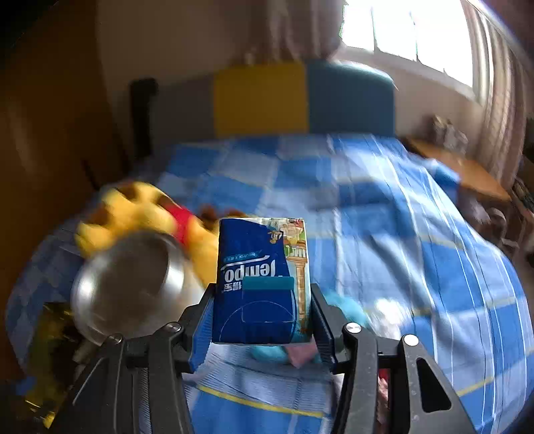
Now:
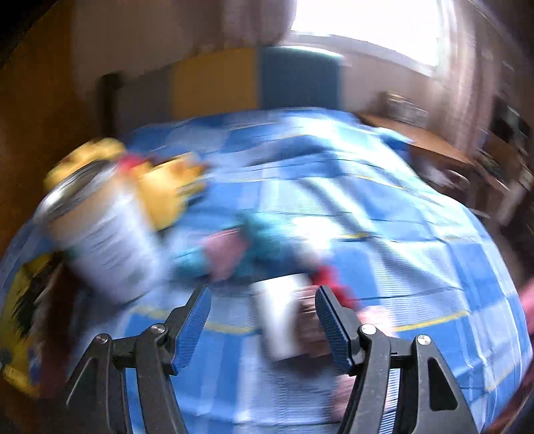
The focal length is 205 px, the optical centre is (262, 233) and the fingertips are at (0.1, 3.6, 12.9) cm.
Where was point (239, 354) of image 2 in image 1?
[305, 431]
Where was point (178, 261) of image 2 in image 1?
[248, 348]
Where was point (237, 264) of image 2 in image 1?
[312, 356]
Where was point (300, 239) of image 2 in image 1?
[376, 317]
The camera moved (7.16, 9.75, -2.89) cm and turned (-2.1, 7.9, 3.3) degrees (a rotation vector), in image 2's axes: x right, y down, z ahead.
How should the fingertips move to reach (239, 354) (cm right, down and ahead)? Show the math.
In image 1: (305, 431)
Lens distortion: too large to triangulate
Depth by eye ≈ 19.4 cm
Right of the camera ≈ -2.5 cm
Down from the camera ≈ 13.1 cm
From the fingertips = (right, down, depth) - fingertips = (-2.5, 13.1, 19.4) - (0.1, 3.6, 12.9) = (-2.6, 9.5, 6.5) cm
Would closing now pinch that exact spot? no
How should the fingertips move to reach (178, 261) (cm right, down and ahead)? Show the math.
In image 1: (248, 348)
Lens distortion: too large to triangulate
Depth by eye ≈ 25.4 cm
Right of the camera ≈ -11.2 cm
Down from the camera ≈ 3.7 cm
From the fingertips = (right, down, depth) - fingertips = (-11.2, 3.7, 25.4) - (0.1, 3.6, 12.9) = (-11.3, 0.1, 12.5) cm
Would closing now pinch that exact spot? no
